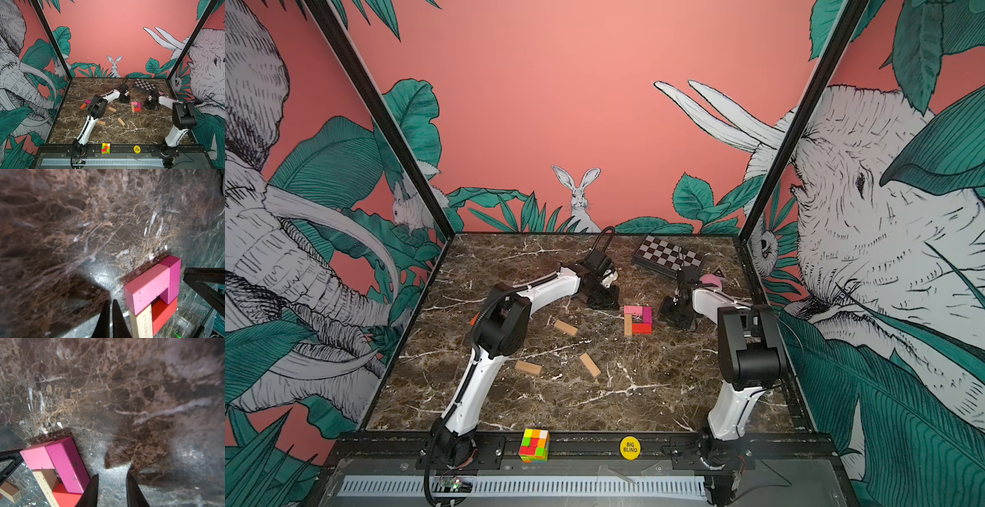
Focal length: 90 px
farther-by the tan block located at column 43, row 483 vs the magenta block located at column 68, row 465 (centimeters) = 3.3
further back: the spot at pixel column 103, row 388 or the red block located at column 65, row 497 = red block located at column 65, row 497
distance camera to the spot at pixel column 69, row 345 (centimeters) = 7.8
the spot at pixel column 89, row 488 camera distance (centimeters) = 7.1
